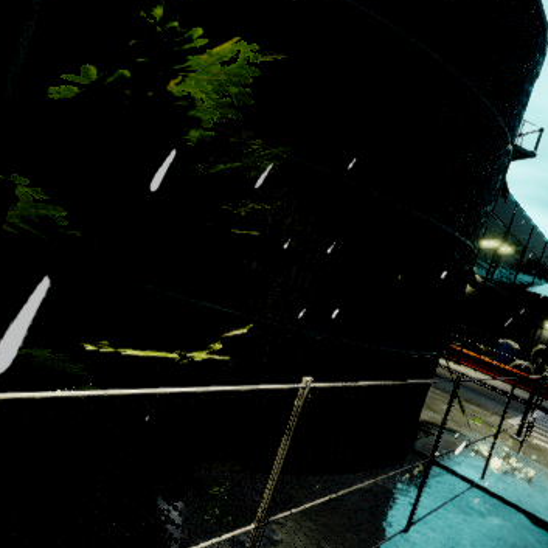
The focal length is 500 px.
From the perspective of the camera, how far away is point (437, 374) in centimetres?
3076

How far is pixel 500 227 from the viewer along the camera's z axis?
4339 centimetres

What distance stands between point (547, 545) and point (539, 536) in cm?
24

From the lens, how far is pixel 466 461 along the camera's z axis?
47.3 ft

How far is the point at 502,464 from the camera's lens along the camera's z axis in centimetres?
1525

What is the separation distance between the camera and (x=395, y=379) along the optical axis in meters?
11.8

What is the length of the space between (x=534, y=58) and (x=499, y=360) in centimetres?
3388

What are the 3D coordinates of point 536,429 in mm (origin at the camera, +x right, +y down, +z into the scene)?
(13067, 7675, 23931)

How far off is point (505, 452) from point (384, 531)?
972 cm

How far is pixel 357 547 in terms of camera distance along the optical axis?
846 centimetres

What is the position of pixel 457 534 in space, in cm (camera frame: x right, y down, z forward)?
(377, 531, 1001)

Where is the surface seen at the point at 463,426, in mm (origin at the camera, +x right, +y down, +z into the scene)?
(7534, 5984, 19241)

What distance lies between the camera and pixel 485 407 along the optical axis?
25212 mm

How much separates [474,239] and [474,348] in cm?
3348

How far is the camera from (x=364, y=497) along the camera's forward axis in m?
10.4

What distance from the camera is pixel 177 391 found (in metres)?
3.98
